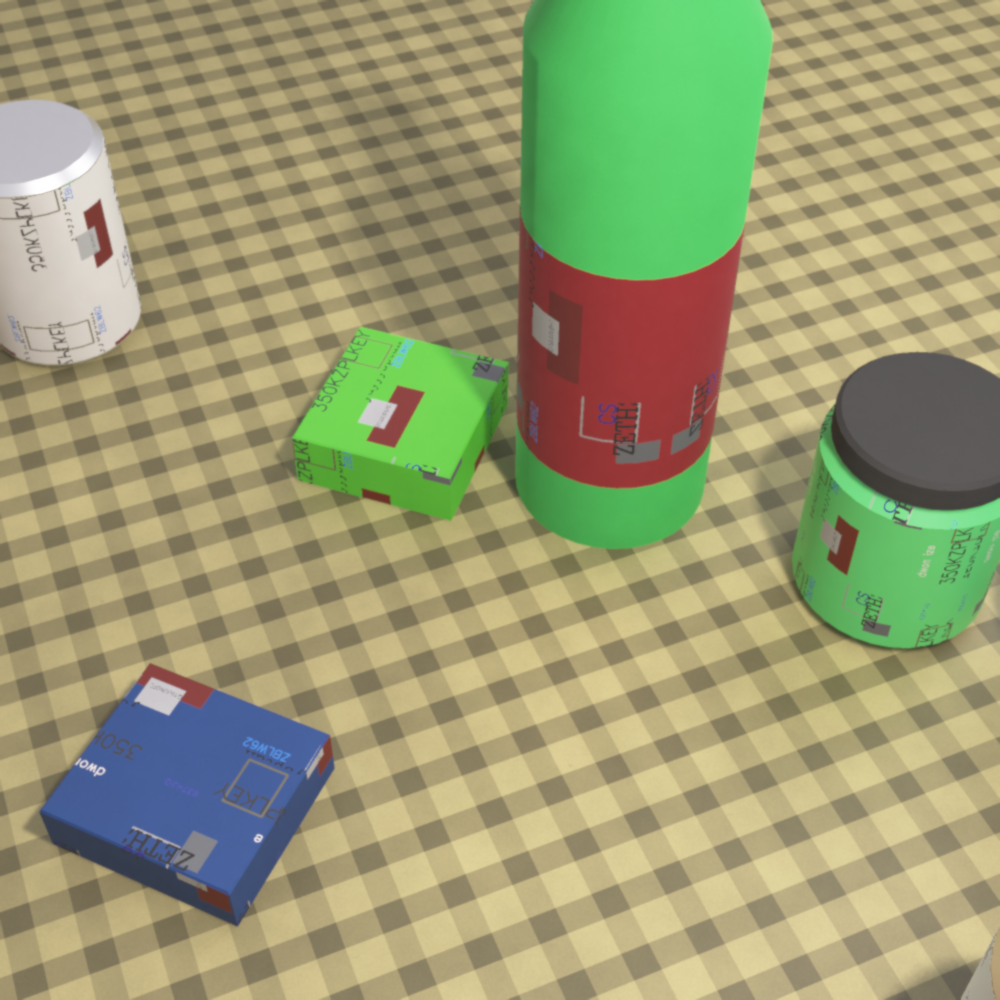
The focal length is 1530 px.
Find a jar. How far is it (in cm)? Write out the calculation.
Position in the image: (904, 501)
Endpoints: (876, 644), (941, 354)
Apparent size = √((941 - 876)² + (644 - 354)²) = 297 px
True size ≈ 12.3 cm
Depth = focal length × true size / apparent size = 1530 × 12.3 / 297 = 63.4 cm
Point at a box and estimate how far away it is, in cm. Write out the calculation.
Position in the image: (402, 422)
Endpoints: (316, 398), (488, 443)
Apparent size = √((488 - 316)² + (443 - 398)²) = 178 px
True size ≈ 8.2 cm
Depth = focal length × true size / apparent size = 1530 × 8.2 / 178 = 70.5 cm
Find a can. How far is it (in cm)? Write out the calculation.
Position in the image: (60, 239)
Endpoints: (70, 107), (70, 364)
Apparent size = 364 - 107 = 257 px
True size ≈ 12.3 cm
Depth = focal length × true size / apparent size = 1530 × 12.3 / 257 = 73.2 cm
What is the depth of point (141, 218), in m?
0.84
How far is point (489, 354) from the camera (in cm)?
77.0
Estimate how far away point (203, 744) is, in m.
0.59
